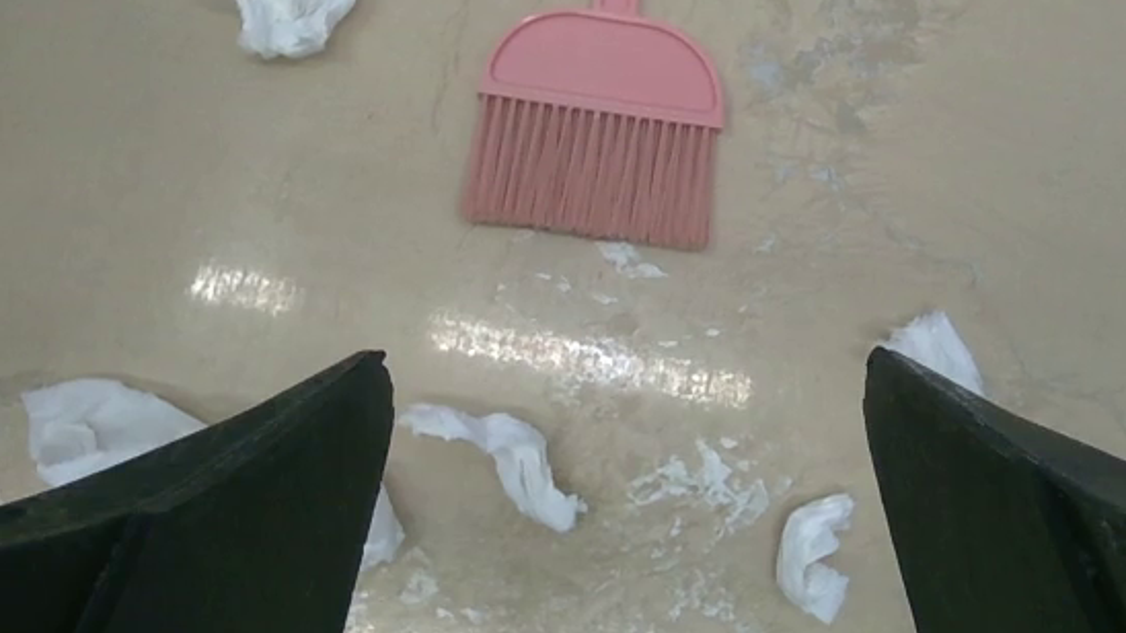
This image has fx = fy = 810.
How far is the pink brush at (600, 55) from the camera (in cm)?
41.1
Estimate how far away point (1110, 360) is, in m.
0.418
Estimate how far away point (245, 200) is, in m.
0.375
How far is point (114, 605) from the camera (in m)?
0.069
